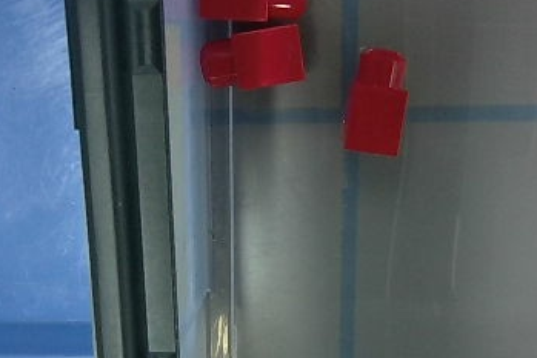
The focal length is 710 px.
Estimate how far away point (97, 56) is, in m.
0.255
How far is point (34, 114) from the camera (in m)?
0.437
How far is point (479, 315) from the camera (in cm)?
47.0
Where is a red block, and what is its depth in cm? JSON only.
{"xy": [379, 99], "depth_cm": 39.2}
